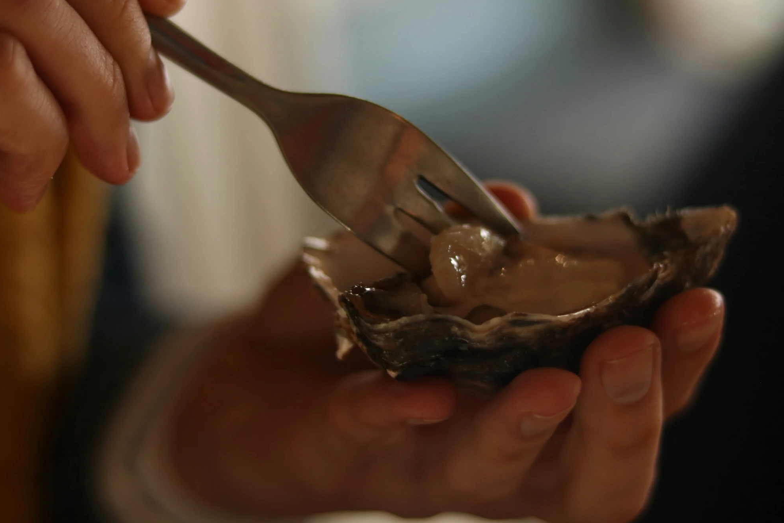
Operator: For this image, determine the depth of the spot at [384, 151]. Give it in millimeters.
Robot: The camera is 177 millimeters from the spot at [384, 151].
Operator: Estimate the camera's range to the metal fork. Give it in millimeters.
Robot: Somewhere near 176 millimeters.
Operator: Measure how far the spot at [384, 151] and the metal fork at [351, 156] are from each other. Give it in millimeters.
Robot: I'd say 6 millimeters.
Operator: What depth does the camera see the spot at [443, 298] at? Give it in millimeters.
Robot: It's about 179 millimeters away.
Operator: What's the camera depth reading for the spot at [441, 341]? Give it in millimeters.
Robot: Its depth is about 159 millimeters.
Operator: Work out how far the spot at [611, 401] is from the camera's viewpoint. Give it in millimeters.
Robot: 160 millimeters or so.
